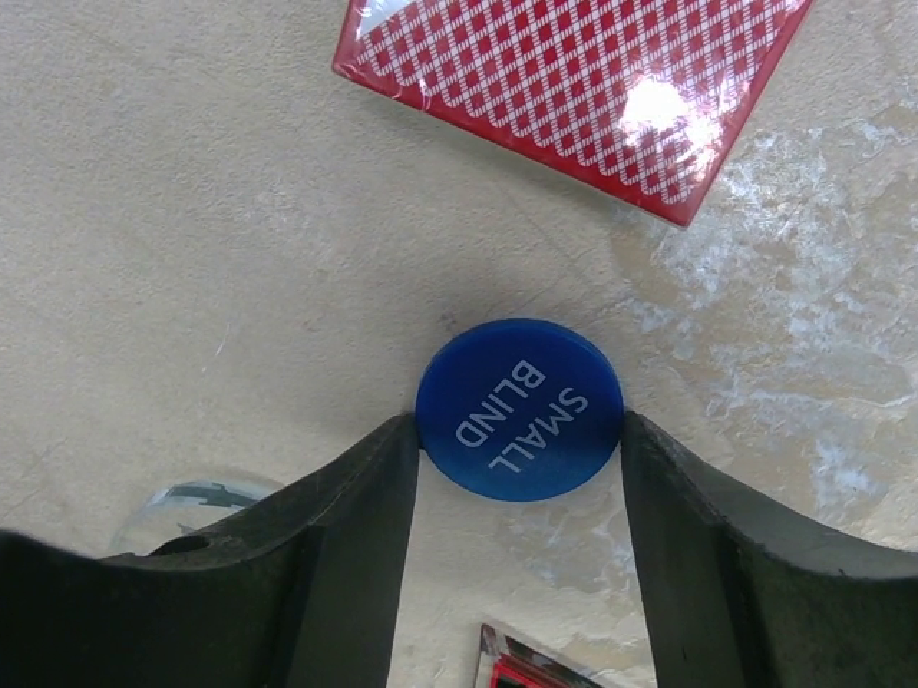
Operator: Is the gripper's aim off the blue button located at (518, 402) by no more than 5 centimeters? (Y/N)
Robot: Y
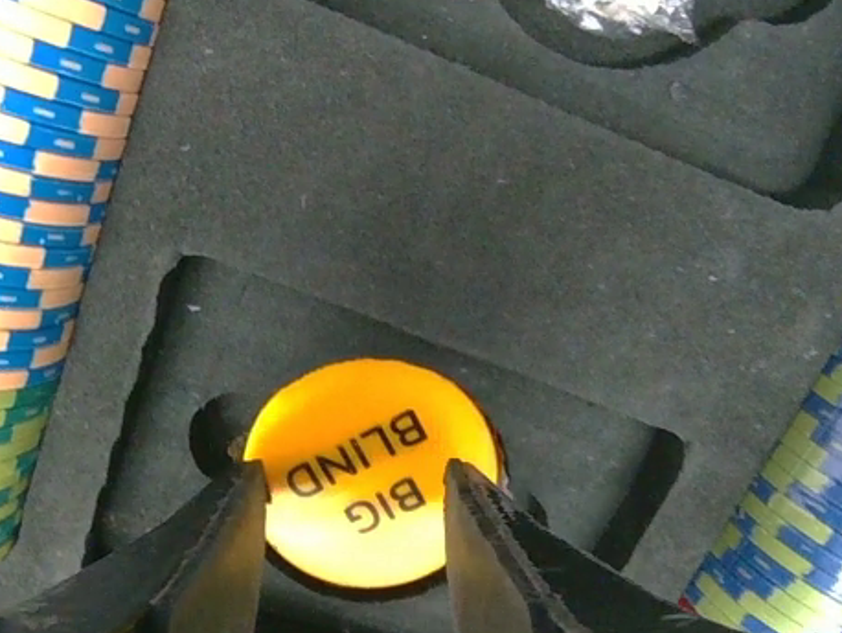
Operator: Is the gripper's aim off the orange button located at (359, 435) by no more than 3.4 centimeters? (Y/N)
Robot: Y
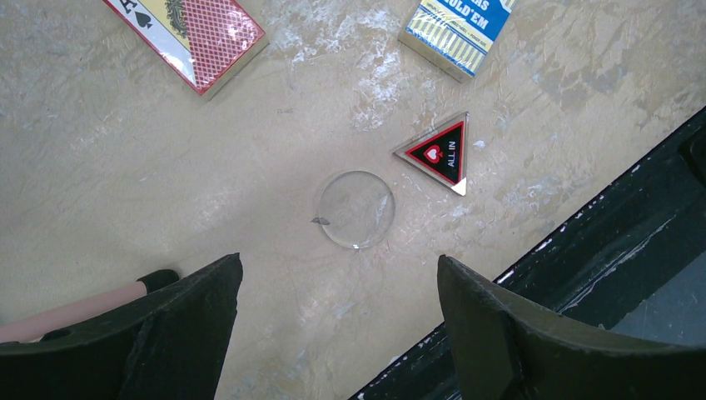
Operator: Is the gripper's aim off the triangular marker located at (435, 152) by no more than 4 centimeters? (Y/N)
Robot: N
